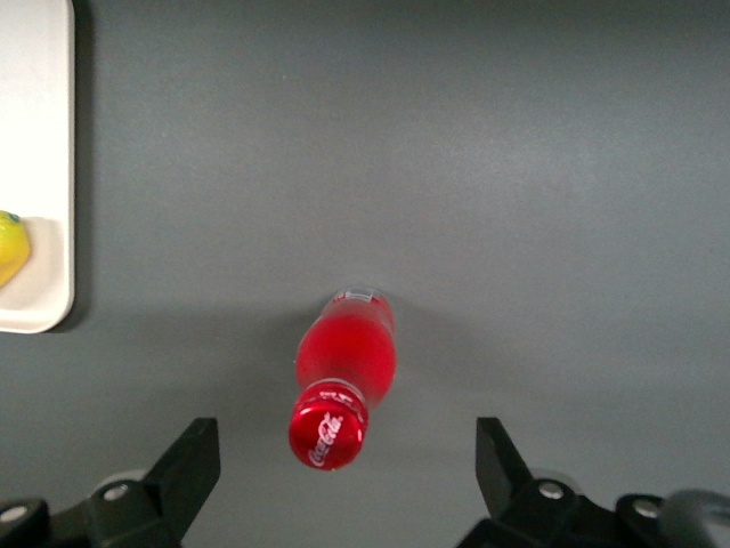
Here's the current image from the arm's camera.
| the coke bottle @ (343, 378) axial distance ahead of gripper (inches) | 0.8 |
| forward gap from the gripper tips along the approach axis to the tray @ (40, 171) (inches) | 7.2 |
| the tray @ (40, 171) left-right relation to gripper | left |
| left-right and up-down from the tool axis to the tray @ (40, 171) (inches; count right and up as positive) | [-9.3, +4.2] |
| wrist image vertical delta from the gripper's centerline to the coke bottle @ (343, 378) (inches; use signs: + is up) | +0.4 |
